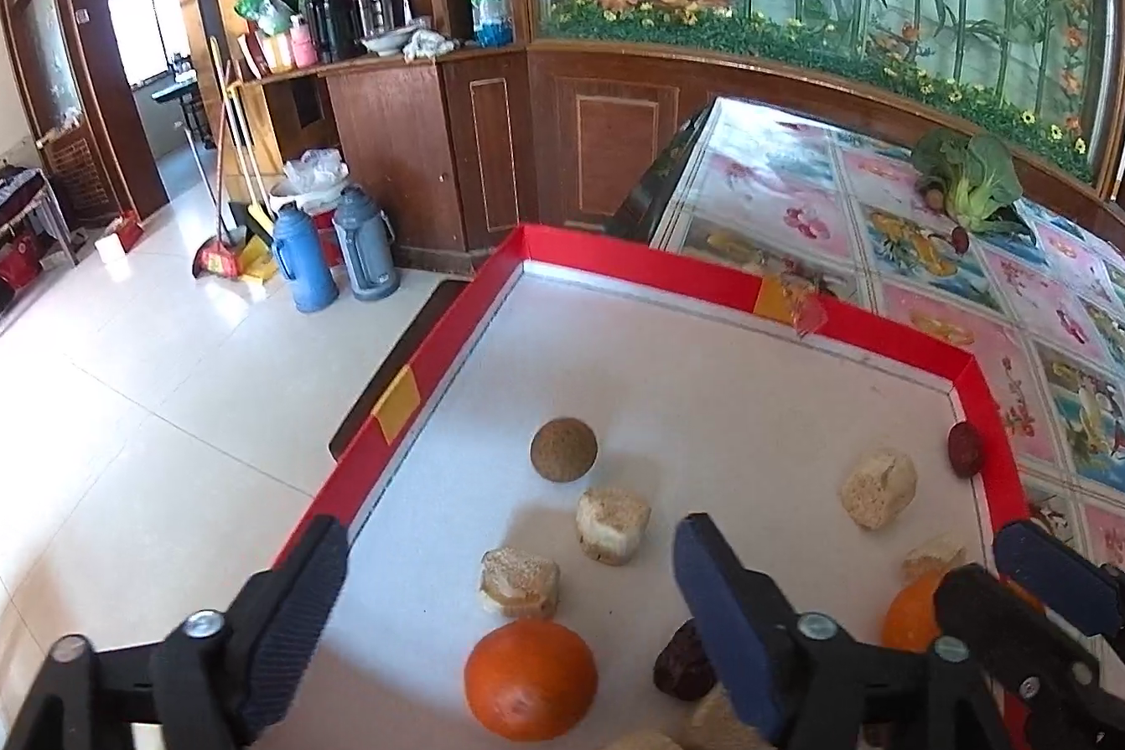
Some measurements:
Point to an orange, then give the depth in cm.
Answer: (x=531, y=679), 10.6 centimeters
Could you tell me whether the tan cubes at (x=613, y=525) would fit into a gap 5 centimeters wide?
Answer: Yes.
